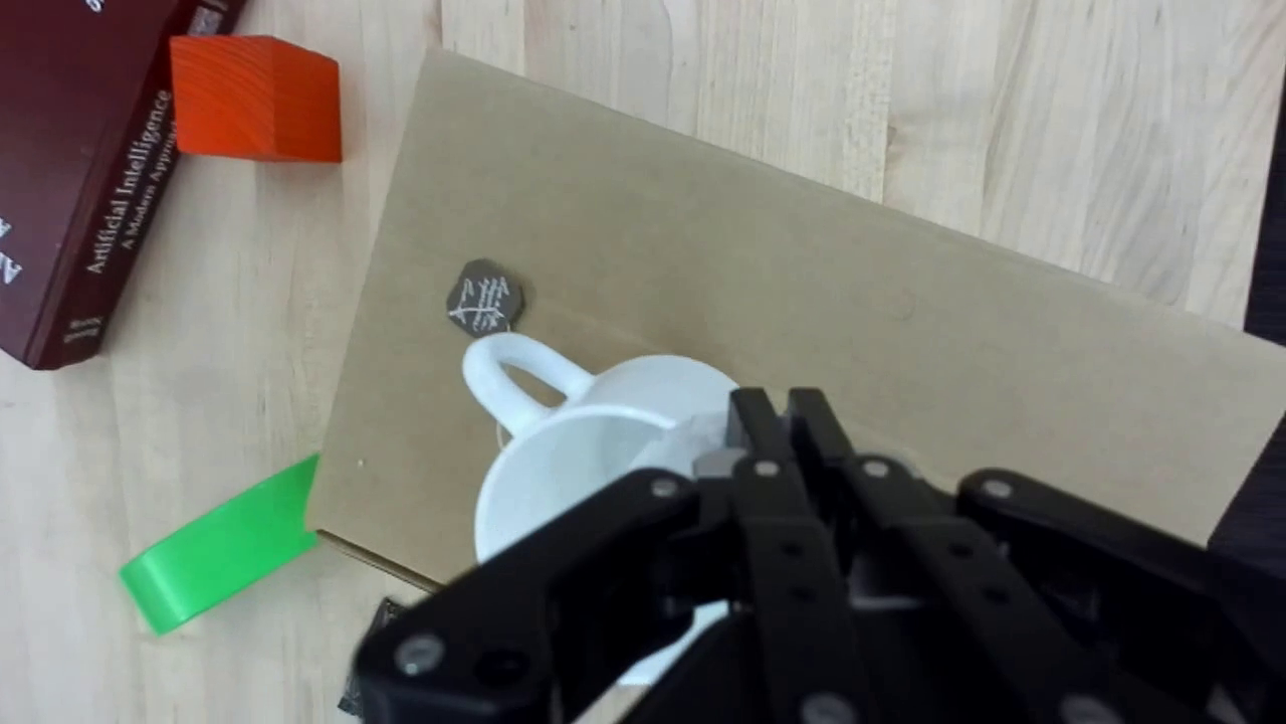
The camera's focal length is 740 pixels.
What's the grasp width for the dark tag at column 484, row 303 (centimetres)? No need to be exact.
3
